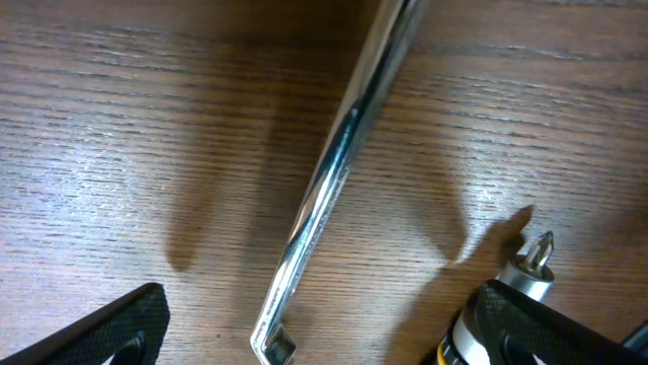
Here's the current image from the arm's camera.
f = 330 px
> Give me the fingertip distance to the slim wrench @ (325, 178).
4 centimetres
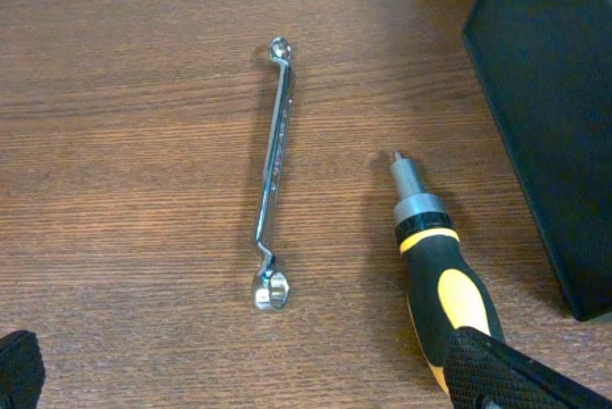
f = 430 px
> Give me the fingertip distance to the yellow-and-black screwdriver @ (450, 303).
10 centimetres
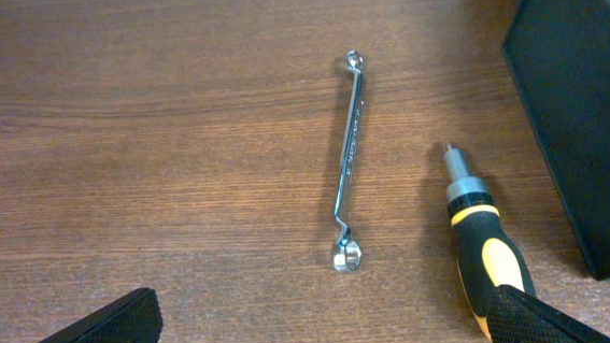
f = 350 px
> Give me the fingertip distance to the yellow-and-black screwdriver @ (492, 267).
10 centimetres
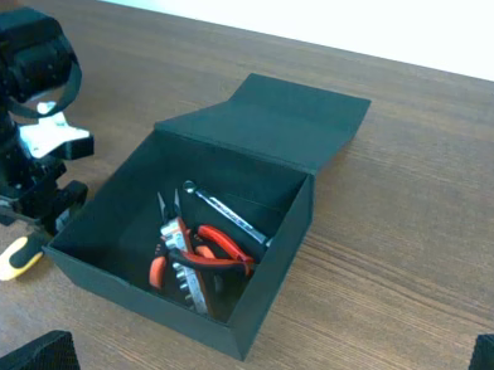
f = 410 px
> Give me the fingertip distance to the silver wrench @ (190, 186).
44 centimetres
